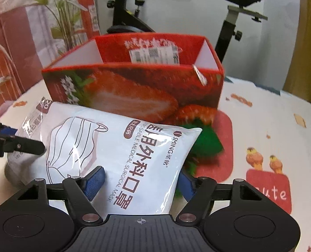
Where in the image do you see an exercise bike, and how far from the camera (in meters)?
(119, 13), 0.747 meters

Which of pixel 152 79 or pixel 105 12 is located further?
pixel 105 12

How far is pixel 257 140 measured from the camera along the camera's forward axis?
10.82 inches

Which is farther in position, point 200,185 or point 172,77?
point 172,77

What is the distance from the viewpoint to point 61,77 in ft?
0.77

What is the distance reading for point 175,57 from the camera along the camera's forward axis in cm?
38.2

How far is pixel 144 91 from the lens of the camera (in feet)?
0.72

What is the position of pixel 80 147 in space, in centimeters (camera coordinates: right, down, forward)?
(-7.7, 2.1, 15.6)

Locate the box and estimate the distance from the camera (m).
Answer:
[138,87], 0.218 m

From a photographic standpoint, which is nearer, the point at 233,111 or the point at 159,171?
the point at 159,171

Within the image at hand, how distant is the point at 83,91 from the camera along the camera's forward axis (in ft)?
0.80

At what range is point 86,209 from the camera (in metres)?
0.06

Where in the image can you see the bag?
[111, 151]

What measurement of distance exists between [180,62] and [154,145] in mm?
306

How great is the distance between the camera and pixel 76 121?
0.17m

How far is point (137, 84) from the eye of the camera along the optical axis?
21.5 cm

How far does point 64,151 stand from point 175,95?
15.2 cm

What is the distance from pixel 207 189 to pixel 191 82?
14.8 cm

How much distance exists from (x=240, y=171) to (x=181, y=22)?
1036 mm

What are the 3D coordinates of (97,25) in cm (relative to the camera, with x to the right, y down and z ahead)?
(-29.1, -53.3, 70.6)
